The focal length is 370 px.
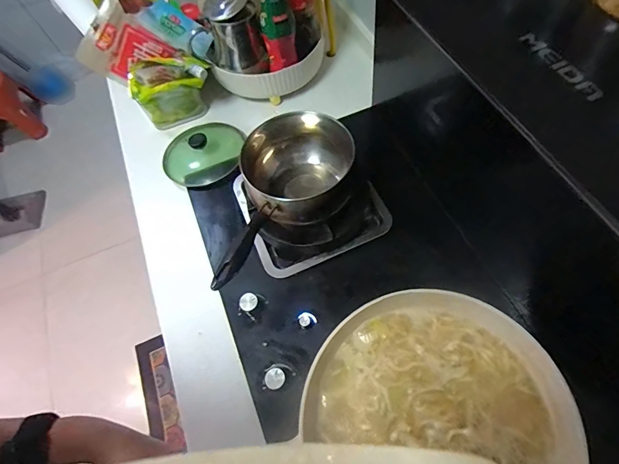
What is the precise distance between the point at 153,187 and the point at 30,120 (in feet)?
5.600

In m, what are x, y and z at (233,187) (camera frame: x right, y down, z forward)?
(-0.155, -0.091, 0.772)

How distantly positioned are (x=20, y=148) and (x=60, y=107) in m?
0.328

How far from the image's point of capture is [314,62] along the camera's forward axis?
865mm

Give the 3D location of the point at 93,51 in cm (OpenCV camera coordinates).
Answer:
(-44.3, -37.2, 79.0)

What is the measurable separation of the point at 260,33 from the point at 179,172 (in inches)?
13.38

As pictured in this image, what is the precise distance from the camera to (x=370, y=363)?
46.8cm

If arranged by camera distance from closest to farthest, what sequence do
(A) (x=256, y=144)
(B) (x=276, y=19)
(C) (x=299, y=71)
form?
(A) (x=256, y=144) → (B) (x=276, y=19) → (C) (x=299, y=71)

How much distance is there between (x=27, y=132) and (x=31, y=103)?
0.553 feet

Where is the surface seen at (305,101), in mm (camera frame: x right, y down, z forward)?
(-7, -308, 868)

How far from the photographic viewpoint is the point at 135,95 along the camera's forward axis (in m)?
0.829

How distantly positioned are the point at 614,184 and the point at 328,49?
0.729m

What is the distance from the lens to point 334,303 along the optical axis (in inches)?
24.61

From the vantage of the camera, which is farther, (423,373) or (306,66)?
(306,66)

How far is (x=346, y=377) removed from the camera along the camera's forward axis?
0.459 m

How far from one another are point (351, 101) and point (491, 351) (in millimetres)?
590

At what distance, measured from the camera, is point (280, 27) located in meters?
0.736

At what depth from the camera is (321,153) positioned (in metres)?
0.663

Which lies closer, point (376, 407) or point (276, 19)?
point (376, 407)

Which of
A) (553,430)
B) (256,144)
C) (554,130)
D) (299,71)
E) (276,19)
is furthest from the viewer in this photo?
(299,71)

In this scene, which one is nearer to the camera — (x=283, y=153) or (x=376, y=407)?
(x=376, y=407)

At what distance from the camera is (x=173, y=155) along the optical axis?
80.0cm

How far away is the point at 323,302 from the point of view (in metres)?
0.624
